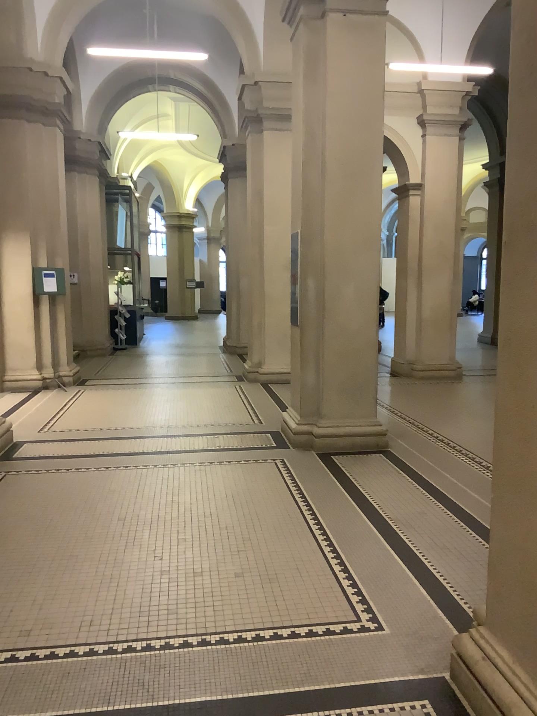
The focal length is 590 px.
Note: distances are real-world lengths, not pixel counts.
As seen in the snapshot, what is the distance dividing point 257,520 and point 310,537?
424 mm

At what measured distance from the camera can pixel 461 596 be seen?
298cm

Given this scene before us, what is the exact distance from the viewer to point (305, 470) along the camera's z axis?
4.97 m

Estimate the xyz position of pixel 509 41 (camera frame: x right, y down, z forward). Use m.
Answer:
(0.82, -1.05, 2.03)

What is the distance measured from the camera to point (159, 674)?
7.78 ft

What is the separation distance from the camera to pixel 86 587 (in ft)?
9.93

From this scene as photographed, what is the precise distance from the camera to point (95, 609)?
283 centimetres

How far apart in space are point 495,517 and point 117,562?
209cm

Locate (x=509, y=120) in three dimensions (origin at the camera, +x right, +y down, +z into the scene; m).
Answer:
(0.82, -0.78, 2.01)

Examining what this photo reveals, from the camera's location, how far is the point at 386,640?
2.59 metres

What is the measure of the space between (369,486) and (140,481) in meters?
1.78

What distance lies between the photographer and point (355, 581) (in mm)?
3090

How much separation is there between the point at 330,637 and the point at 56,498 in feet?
8.08

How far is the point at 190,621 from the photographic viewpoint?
8.99 ft

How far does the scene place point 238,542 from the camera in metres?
3.57

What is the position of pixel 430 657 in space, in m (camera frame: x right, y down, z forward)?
(0.68, 1.28, 2.49)
